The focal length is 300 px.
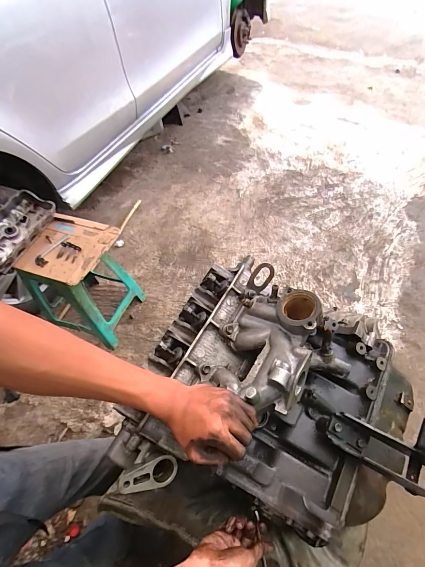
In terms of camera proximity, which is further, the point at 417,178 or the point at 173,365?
the point at 417,178

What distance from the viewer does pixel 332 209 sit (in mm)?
1787

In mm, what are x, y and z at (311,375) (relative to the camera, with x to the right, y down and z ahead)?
(176, 164, 502)

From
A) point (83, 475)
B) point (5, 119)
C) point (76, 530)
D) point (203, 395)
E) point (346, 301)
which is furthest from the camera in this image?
point (346, 301)

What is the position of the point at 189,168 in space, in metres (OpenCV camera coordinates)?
(-0.138, -0.761, 2.178)

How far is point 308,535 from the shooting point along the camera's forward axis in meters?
0.394

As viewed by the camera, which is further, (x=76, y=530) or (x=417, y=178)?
(x=417, y=178)

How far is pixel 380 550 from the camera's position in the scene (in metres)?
0.831

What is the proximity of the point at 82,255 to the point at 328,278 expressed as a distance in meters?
1.130

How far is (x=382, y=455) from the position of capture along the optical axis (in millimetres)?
473

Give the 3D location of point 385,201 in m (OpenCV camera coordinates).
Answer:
(1.039, -0.472, 1.778)

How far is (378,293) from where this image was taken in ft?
4.627

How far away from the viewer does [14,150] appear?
125.0 cm

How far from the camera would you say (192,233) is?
1.823 metres

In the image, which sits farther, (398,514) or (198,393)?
(398,514)

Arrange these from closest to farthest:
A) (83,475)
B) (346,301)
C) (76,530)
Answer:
(83,475), (76,530), (346,301)

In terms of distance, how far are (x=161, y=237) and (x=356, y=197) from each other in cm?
119.2

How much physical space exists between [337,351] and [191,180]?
1784 millimetres

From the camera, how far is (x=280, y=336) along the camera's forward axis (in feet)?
1.396

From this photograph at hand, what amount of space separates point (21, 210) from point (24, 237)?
127 millimetres

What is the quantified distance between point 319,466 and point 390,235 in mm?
1531

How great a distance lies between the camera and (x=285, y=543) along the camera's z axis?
485 millimetres

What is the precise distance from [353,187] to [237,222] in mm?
769
